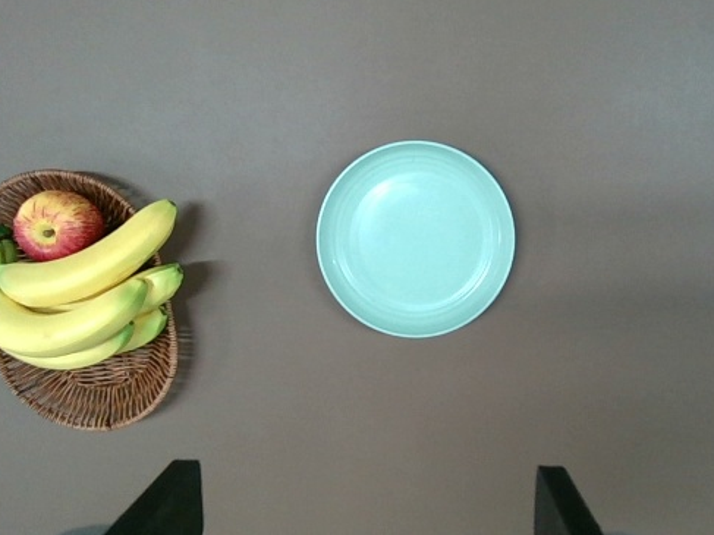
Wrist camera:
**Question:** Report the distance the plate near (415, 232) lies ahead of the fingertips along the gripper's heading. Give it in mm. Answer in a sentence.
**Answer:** Counting only the direction the gripper points, the plate near (415, 232) is ahead of the jaw tips by 431 mm.

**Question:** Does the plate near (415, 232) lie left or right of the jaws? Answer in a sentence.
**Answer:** Horizontally, the plate near (415, 232) is offset from the gripper to the right.

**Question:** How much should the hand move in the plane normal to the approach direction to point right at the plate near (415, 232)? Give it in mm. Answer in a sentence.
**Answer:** Aligning the claw with the plate near (415, 232) in the gripper's frame takes 21 mm right and 77 mm up.

